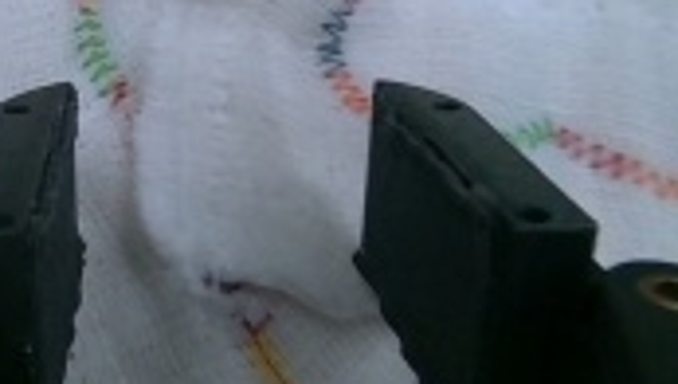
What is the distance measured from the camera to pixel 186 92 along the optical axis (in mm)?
104

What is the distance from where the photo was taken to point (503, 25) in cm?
13.3

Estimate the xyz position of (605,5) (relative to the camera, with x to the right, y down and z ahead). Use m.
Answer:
(0.041, -0.030, 0.143)

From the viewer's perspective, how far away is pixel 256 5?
0.369 ft

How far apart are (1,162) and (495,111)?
0.07 m

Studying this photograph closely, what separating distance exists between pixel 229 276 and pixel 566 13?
0.239 feet

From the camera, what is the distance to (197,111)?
10.3cm

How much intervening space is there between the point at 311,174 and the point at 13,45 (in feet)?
0.17

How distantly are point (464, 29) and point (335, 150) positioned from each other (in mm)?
34

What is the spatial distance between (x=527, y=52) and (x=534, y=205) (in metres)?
0.06

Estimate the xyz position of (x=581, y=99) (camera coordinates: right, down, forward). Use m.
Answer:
(0.034, -0.014, 0.133)

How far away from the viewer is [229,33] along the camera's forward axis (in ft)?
0.36

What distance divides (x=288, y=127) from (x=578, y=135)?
45 millimetres

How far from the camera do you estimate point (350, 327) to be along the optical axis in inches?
3.98

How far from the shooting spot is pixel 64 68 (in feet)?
0.36

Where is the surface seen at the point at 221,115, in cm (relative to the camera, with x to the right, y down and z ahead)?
(-1.4, -0.9, 10.4)

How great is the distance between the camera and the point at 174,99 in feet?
0.34

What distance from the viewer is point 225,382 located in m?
0.10
